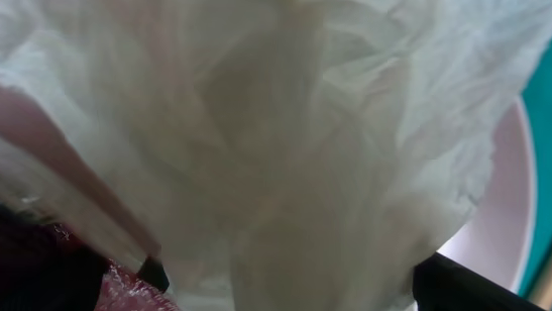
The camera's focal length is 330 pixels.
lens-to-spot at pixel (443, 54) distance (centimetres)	10
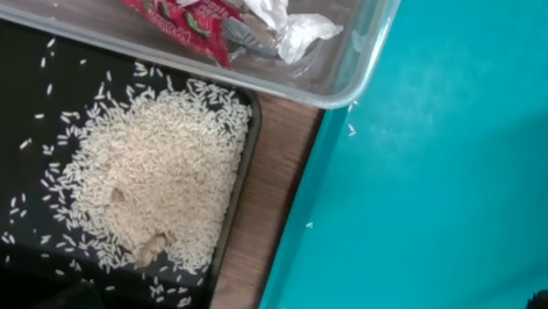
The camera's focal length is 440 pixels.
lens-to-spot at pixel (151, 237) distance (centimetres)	33
